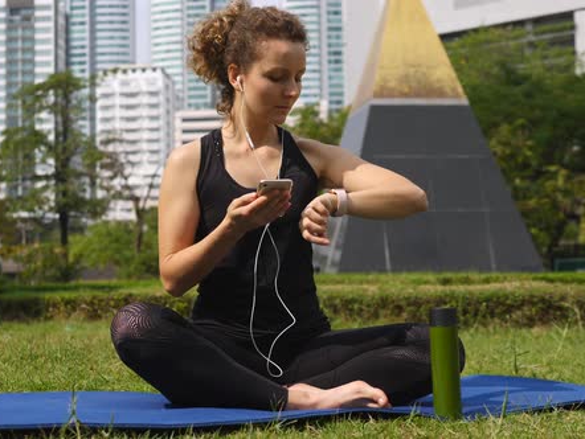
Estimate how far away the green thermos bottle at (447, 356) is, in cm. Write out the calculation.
Edge pixels: (444, 307), (449, 419)
True size: about 34.9 cm
Apparent size = sqrt((449 - 444)^2 + (419 - 307)^2) = 112 px
Focal length: about 910 px
Depth = focal length * true size / apparent size = 910 * 34.9 / 112 = 283.6 cm
